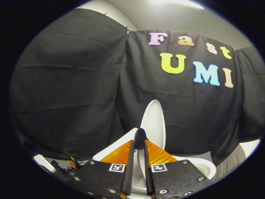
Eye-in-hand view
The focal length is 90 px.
> Please verify whether the lens is less than 46 cm from pixel x=193, y=119. Reply YES or NO.
NO
> Is pixel x=214, y=79 nearer to the camera than pixel x=188, y=147, or the other way round?
Should be pixel x=214, y=79.
> Looking at this photo, what's the depth of pixel x=98, y=102?
It's roughly 83.3 cm from the lens.
> Measured from the camera, is pixel x=95, y=49 farther than pixel x=164, y=94? Reply YES or NO.
NO
